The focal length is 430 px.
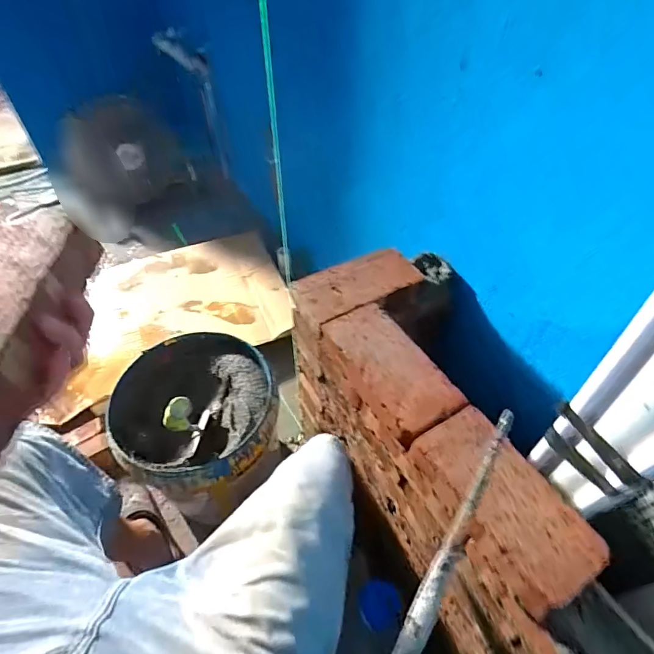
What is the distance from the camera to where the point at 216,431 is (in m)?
0.827

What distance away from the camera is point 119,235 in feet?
5.507

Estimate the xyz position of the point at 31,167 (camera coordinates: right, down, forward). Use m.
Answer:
(-1.201, -0.648, 1.738)

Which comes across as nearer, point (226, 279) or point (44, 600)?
point (44, 600)

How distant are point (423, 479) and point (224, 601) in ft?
0.935

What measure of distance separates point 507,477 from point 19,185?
215.2cm

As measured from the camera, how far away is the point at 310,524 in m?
0.488

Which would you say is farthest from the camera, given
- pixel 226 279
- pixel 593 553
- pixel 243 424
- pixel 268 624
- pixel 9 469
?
pixel 226 279

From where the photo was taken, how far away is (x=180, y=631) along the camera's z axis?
418 millimetres

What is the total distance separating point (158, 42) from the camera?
137.5cm

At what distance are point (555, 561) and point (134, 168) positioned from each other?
6.037 feet

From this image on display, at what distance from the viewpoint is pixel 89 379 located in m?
1.182

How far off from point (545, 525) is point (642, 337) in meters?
0.238

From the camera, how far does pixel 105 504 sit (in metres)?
0.662

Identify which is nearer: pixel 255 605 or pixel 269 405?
pixel 255 605

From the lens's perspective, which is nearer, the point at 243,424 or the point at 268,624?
the point at 268,624

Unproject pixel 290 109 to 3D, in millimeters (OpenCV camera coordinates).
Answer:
(-68, -400, 786)

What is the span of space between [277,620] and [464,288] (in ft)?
1.914

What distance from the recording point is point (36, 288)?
0.302 meters

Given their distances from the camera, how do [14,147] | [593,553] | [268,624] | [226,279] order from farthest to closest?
[14,147], [226,279], [593,553], [268,624]

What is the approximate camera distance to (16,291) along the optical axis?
297 mm

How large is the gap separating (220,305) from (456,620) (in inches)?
38.01

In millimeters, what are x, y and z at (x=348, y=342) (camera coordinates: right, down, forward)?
(32, 24, 655)
